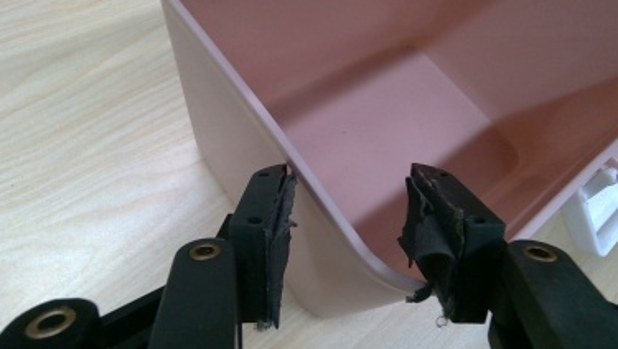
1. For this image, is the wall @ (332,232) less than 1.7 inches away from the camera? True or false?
false
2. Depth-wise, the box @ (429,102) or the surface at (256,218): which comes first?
the surface at (256,218)
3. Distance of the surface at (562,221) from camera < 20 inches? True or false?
true
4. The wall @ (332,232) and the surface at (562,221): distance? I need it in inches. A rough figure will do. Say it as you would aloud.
nine inches
